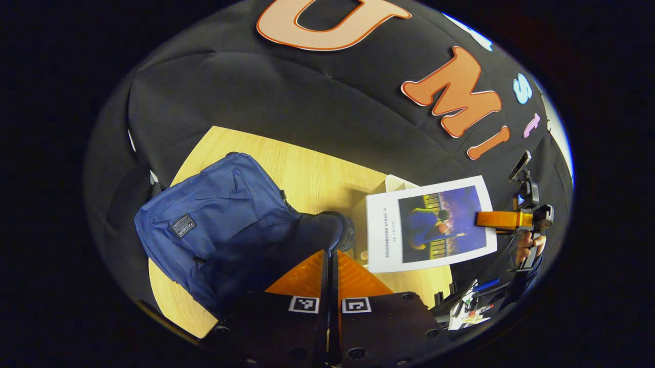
viewer distance to the schoolbag located at 215,230 - 23.5 centimetres
deeper object, the white bookshelf located at 396,182 vs the wooden table located at 307,174 - the wooden table
the wooden table located at 307,174 to the white bookshelf located at 396,182 straight line - 27.9 centimetres
distant one of the spot at 291,283, the spot at 301,203 - the spot at 301,203
